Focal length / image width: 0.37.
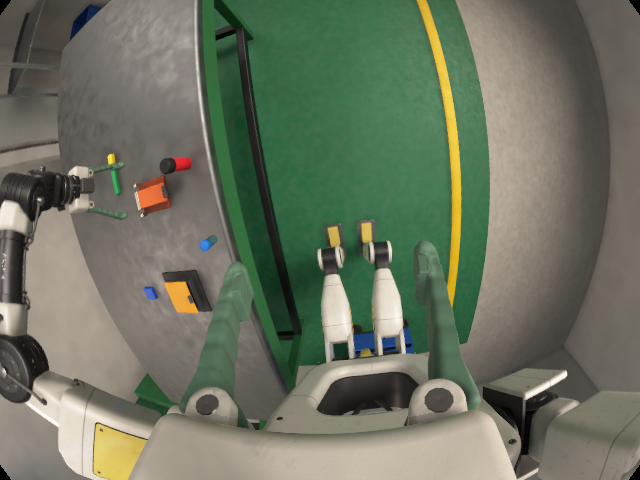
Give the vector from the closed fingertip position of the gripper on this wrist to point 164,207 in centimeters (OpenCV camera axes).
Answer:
(-47.4, -12.1, 42.2)

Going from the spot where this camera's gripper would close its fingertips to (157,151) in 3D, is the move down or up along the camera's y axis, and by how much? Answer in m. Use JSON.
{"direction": "up", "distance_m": 0.287}

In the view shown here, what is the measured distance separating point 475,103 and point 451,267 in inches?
44.50

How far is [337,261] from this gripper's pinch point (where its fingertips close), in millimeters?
754

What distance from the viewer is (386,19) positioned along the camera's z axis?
0.956 m

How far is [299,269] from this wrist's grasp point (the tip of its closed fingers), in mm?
1407

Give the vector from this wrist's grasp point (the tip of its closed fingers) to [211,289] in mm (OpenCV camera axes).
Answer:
(-360, 137, 524)

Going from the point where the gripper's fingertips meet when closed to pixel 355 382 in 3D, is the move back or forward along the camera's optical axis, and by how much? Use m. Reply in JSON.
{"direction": "forward", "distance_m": 0.373}

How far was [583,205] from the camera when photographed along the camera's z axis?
1.196 meters

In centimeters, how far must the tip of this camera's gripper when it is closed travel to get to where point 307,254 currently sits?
135.2

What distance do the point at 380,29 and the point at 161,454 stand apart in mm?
1687

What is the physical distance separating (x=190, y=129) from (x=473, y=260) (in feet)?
5.893

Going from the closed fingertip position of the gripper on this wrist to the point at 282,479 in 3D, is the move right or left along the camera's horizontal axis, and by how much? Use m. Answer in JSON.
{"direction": "left", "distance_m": 0.016}

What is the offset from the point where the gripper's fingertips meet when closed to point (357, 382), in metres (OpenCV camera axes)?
(0.093, 0.359, 0.373)

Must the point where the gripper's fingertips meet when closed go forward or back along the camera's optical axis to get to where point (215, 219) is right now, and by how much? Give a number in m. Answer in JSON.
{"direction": "forward", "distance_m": 0.439}

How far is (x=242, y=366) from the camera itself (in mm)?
825

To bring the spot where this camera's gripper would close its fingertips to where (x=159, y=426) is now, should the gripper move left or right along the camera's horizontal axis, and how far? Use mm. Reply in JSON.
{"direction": "left", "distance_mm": 55}

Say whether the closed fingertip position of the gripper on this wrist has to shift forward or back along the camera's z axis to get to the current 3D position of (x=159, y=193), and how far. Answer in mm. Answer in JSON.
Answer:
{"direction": "forward", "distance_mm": 384}

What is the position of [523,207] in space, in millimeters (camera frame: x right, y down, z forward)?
(1527, -244, 1294)

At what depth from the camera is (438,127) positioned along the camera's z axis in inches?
46.59
